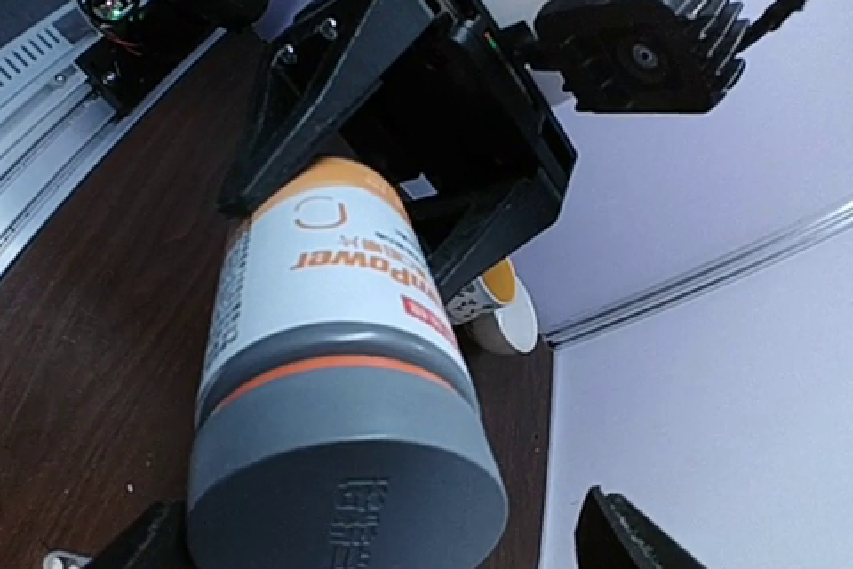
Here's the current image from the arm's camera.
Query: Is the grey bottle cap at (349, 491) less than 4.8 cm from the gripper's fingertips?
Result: yes
